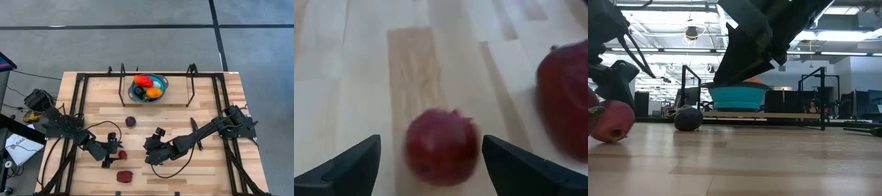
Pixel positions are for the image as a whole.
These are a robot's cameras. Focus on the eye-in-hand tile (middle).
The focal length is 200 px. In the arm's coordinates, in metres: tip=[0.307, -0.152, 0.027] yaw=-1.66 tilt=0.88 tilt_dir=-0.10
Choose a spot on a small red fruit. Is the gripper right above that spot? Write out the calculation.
Small red fruit: at (441, 146)
Where the gripper would land: (435, 143)
Offset right in the image: about 0.002 m
Offset up in the image: about -0.005 m
Image right, in the arm's axes = (cos(yaw), sin(yaw)) = (cos(-1.66), sin(-1.66)) = (-0.089, -0.996)
Image up, in the arm's axes = (-sin(yaw), cos(yaw)) = (0.996, -0.089)
Move = offset right * image right + offset up * image up = 0.002 * (-0.089, -0.996) + (-0.005) * (0.996, -0.089) = (-0.005, -0.002) m
New position = tip + move = (0.307, -0.152) + (-0.005, -0.002) = (0.302, -0.154) m
Distance to move = sqrt((-0.005)^2 + (-0.002)^2) = 0.005 m
Lined up (within 0.02 m)? 0.005 < 0.02, so yes
